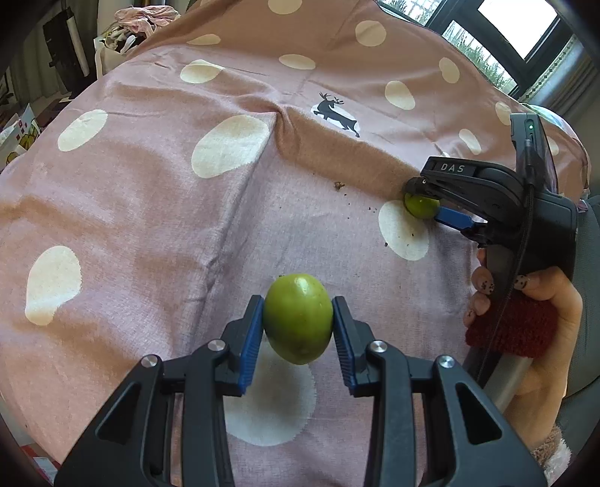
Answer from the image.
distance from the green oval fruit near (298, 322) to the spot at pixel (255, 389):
6.0 centimetres
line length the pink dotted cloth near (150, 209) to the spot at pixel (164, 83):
20.1 centimetres
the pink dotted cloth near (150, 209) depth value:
13.9 centimetres
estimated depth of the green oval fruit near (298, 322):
9.6 centimetres
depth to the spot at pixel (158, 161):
15.4 centimetres
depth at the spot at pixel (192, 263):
11.1 centimetres
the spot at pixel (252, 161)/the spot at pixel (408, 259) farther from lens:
The spot at pixel (408, 259)
